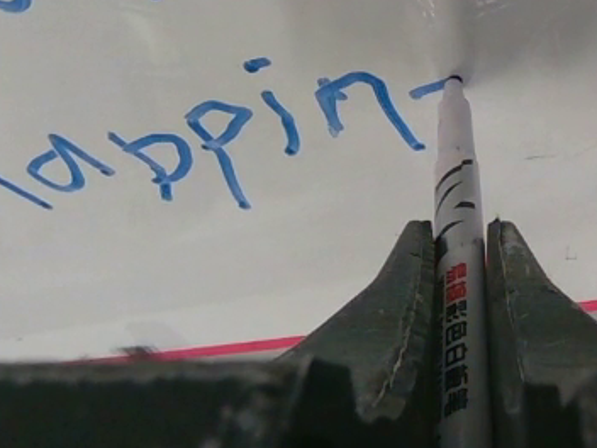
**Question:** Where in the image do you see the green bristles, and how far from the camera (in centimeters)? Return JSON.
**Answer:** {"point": null, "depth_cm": null}

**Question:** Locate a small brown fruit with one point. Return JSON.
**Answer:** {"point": null}

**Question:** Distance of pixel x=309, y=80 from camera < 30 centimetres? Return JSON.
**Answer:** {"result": true}

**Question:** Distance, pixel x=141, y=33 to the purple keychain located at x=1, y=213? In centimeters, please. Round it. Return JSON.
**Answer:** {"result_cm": null}

